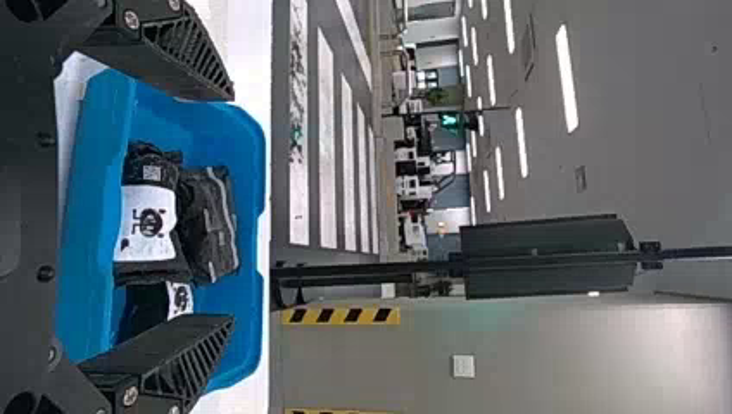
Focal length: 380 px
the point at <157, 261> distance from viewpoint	0.33 m
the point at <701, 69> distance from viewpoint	2.32 m
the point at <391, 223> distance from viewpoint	7.21 m
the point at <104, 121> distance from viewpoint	0.30 m
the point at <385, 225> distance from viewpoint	7.20 m
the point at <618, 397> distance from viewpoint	2.08 m
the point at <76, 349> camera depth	0.26 m
